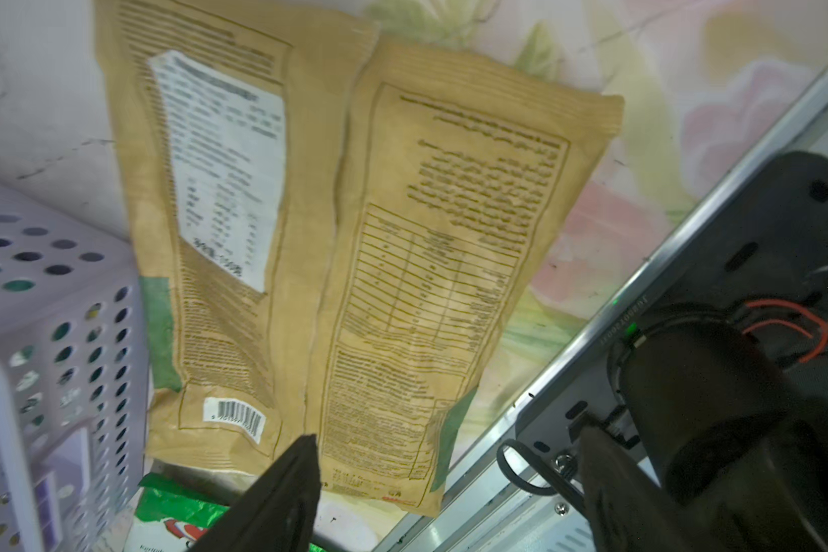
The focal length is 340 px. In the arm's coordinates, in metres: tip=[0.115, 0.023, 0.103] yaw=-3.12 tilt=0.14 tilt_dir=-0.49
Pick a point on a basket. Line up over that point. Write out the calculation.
Basket: at (56, 322)
Spot straight below the gripper: (466, 319)
Gap right in the image ≈ -0.186 m
Gap up in the image ≈ -0.002 m
Image right, in the arm's axes = (cos(yaw), sin(yaw)) = (cos(-3.12), sin(-3.12)) = (-1.000, -0.022)
Image up, in the arm's axes = (-sin(yaw), cos(yaw)) = (0.022, -1.000)
Move = gap right · image right + gap up · image up = -0.186 · (-1.000, -0.022) + (-0.002) · (0.022, -1.000) = (0.186, 0.006) m
Target = tip + move = (0.115, 0.023) + (0.186, 0.006) = (0.301, 0.029) m
Length of the move = √(0.186² + 0.006²) = 0.186 m
Already lined up (within 0.02 m)? 0.186 ≥ 0.02, so no
